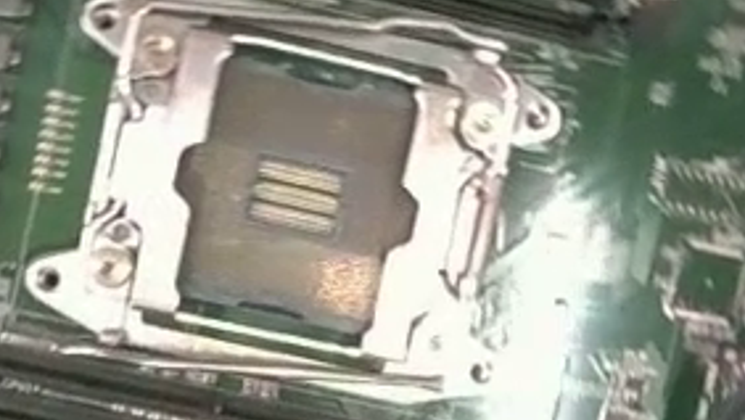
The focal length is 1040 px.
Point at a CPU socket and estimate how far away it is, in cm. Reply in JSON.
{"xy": [299, 180], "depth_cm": 22.0}
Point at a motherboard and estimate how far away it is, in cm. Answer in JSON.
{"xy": [186, 173], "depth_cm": 21.8}
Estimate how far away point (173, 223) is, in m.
0.214
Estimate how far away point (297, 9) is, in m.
0.221
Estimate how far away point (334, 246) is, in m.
0.221
